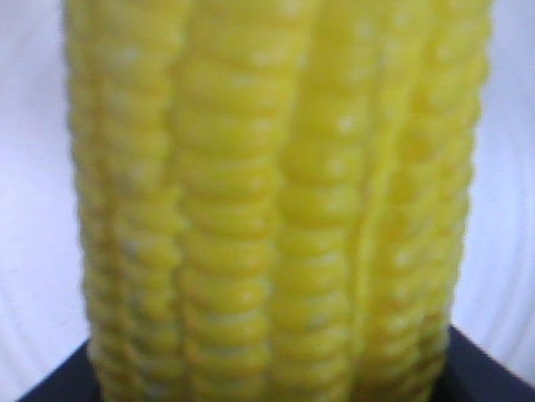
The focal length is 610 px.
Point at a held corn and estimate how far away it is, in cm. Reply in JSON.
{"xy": [282, 216], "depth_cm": 6.6}
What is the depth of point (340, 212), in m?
0.07
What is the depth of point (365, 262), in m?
0.07
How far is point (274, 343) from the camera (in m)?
0.07
